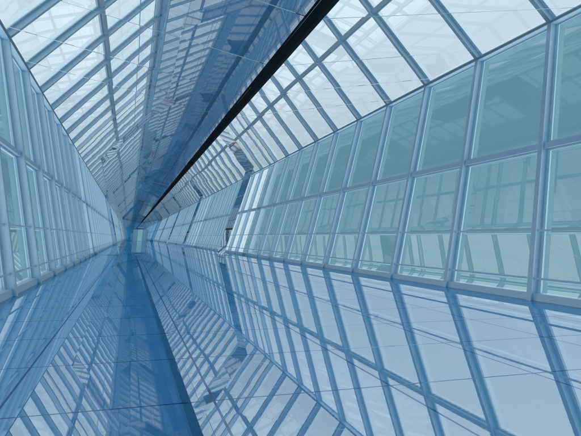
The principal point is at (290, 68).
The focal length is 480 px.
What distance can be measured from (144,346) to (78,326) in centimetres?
118

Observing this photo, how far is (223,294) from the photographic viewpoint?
276 inches

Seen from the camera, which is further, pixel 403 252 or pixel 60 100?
pixel 403 252

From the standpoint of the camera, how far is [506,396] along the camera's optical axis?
2.57 m

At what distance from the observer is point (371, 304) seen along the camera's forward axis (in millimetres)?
6128

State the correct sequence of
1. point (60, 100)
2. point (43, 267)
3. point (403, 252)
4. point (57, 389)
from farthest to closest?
1. point (403, 252)
2. point (43, 267)
3. point (60, 100)
4. point (57, 389)

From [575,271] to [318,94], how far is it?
4520cm

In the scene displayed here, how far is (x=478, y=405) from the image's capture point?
2432mm

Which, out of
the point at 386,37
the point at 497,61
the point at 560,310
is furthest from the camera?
the point at 497,61

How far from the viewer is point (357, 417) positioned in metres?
2.24

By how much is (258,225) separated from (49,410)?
869 inches

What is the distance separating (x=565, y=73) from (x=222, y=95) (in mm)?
51162

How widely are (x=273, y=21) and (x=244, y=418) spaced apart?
16.3 feet

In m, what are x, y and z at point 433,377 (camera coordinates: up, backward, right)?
(-1.87, -2.92, 0.87)

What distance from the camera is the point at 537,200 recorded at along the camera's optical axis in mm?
7264

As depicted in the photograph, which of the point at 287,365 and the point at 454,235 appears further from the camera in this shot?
the point at 454,235

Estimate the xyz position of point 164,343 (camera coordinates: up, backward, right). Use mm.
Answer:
(-2154, -3757, -983)

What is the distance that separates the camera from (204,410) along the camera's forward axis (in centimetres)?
232

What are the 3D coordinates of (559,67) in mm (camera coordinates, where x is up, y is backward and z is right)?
(101, -51250, 28723)

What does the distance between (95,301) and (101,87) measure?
246 inches

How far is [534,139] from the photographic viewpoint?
47.5 meters

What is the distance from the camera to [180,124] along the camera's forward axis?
13281 millimetres
